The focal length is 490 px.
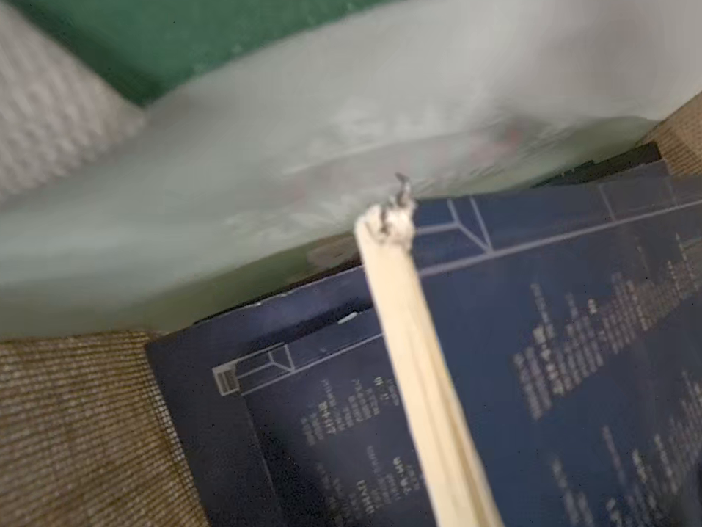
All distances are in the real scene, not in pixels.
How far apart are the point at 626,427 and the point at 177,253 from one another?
0.299ft

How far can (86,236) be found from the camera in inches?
3.54

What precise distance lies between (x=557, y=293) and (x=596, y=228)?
2.3cm

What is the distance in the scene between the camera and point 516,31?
0.071 metres

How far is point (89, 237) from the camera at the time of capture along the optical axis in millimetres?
90

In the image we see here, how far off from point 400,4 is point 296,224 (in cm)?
6.3

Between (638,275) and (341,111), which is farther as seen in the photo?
(638,275)

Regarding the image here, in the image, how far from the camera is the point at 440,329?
68 millimetres

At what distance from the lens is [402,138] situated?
91 millimetres

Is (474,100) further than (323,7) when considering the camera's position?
Yes

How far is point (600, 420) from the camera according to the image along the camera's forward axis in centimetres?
7.8

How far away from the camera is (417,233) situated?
69 mm

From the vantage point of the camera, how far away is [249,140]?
0.077 metres

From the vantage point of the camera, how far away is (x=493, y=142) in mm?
111

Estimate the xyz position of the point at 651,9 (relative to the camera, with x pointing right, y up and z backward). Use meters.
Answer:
(0.052, 0.042, -0.075)

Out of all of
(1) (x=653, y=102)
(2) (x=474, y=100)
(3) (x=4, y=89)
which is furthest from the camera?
(1) (x=653, y=102)

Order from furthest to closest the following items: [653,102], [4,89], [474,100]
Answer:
[653,102] > [474,100] > [4,89]

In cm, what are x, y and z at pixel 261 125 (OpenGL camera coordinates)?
(-1.2, 1.9, -7.4)

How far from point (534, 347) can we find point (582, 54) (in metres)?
0.050

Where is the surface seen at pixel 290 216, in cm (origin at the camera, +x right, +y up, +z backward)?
(-1.1, 1.0, -11.0)

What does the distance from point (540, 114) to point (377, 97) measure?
0.047 meters

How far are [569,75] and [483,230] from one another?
0.038 m

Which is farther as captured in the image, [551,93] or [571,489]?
[551,93]
